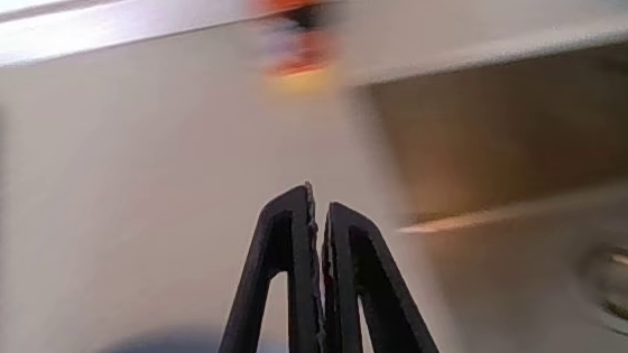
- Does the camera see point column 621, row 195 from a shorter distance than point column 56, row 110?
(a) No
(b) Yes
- a
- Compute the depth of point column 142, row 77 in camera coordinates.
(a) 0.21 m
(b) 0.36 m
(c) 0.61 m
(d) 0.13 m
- c
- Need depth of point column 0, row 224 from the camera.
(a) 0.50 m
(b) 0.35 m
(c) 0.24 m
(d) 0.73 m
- a
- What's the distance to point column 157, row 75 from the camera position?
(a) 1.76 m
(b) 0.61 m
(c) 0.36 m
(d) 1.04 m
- b
